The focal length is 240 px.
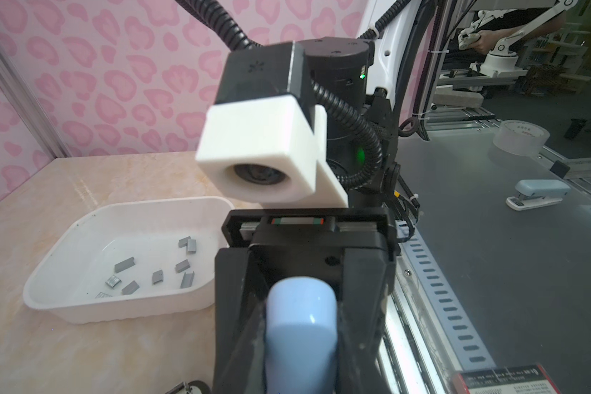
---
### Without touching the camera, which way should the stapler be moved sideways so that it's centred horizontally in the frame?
Left.

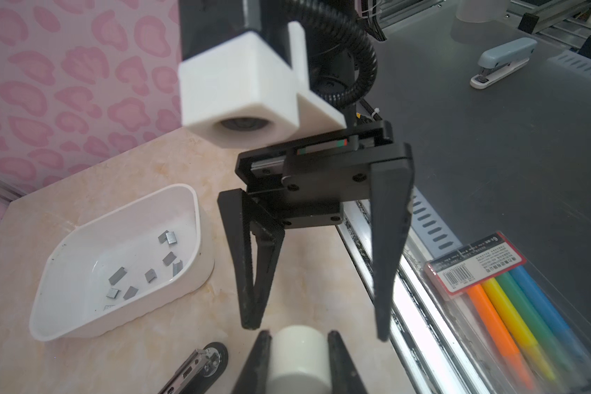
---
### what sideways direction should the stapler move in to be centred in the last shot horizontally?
Left.

